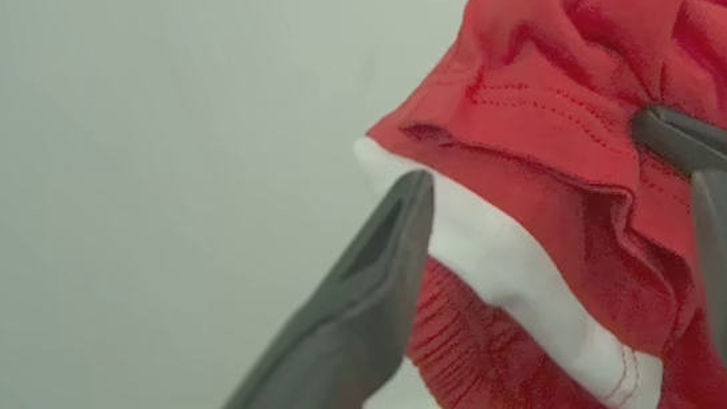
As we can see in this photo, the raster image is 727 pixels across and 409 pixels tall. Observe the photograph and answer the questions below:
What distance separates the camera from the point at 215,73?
1.897ft

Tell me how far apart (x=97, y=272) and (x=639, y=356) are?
54.3cm

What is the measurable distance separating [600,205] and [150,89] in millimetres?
478

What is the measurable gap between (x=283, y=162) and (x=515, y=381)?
0.468 m

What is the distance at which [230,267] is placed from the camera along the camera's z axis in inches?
25.51

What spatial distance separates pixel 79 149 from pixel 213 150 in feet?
0.316

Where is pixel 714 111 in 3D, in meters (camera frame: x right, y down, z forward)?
(0.094, -0.025, 0.159)

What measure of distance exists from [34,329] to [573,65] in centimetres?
58.5

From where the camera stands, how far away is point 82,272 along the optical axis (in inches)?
24.46

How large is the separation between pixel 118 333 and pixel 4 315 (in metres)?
0.085

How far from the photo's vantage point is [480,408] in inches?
6.64

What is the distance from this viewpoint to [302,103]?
602mm

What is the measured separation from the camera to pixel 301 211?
0.641m

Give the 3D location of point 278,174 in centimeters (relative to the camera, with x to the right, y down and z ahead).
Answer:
(-7.1, -2.7, 62.3)

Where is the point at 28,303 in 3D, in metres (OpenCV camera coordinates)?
(-0.265, 0.080, 0.622)

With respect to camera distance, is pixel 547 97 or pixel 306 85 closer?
pixel 547 97

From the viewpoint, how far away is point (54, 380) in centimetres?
65.4

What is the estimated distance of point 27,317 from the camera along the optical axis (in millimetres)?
626

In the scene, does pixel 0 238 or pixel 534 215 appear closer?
pixel 534 215

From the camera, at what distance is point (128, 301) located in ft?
2.100

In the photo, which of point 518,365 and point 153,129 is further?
point 153,129
